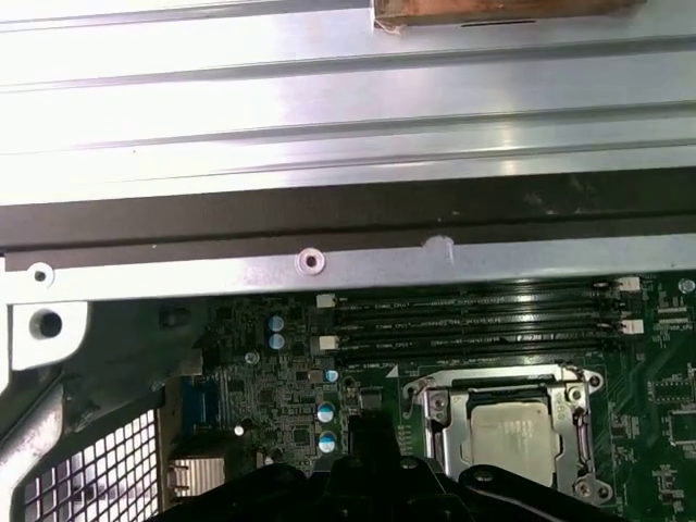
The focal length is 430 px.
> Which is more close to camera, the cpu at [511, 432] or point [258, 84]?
the cpu at [511, 432]
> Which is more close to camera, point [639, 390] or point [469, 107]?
point [639, 390]
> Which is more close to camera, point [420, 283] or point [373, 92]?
point [420, 283]
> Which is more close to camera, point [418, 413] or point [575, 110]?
point [418, 413]
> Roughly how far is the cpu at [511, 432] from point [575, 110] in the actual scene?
~19.0 centimetres
